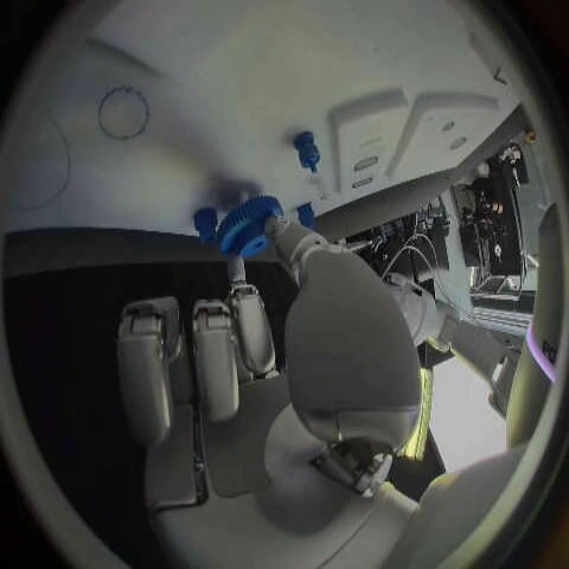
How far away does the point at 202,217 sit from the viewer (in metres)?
0.131

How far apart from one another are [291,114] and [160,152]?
7.4 centimetres

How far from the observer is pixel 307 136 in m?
0.089

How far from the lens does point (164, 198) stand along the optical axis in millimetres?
96

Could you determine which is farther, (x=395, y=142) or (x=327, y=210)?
(x=327, y=210)

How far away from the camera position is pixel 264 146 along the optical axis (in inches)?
3.57

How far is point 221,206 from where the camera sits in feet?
0.465

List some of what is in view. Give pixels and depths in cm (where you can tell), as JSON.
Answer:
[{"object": "gear", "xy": [249, 224]}, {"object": "small blue peg", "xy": [308, 149], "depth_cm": 9.2}, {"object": "board", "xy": [237, 71]}]

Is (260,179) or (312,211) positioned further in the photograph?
(312,211)

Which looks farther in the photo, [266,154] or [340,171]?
[340,171]

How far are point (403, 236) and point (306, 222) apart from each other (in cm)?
79.0

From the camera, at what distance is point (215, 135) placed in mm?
69

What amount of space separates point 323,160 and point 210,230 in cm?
11.1

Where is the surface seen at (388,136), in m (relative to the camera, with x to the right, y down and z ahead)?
(0.088, -0.096, 0.091)

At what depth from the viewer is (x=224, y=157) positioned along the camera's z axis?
0.286 ft

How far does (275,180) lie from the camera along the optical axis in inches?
5.25

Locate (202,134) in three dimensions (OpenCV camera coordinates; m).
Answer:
(-0.041, -0.064, 0.065)
